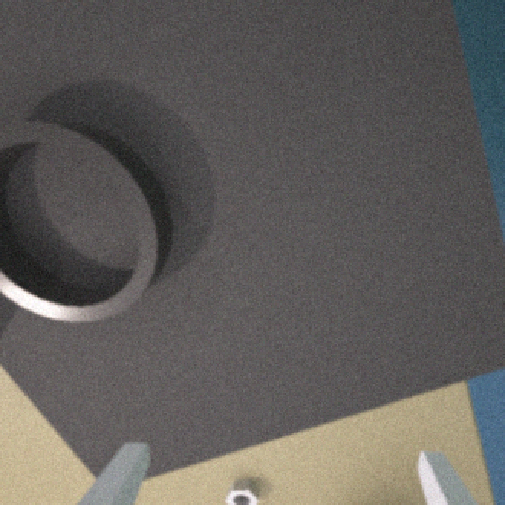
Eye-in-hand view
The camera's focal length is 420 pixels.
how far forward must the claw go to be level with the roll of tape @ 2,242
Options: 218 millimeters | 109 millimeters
109 millimeters

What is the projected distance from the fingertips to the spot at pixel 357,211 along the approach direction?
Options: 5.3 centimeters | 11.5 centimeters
11.5 centimeters

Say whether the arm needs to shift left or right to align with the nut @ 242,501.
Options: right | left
left

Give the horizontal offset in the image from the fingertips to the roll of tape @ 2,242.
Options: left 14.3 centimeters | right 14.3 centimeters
left 14.3 centimeters

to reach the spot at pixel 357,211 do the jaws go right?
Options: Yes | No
Yes

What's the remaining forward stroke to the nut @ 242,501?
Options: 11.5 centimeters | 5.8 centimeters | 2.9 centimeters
11.5 centimeters

